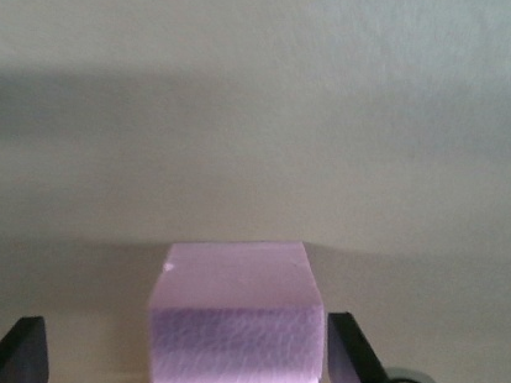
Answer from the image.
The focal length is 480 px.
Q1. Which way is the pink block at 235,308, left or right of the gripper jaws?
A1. Right.

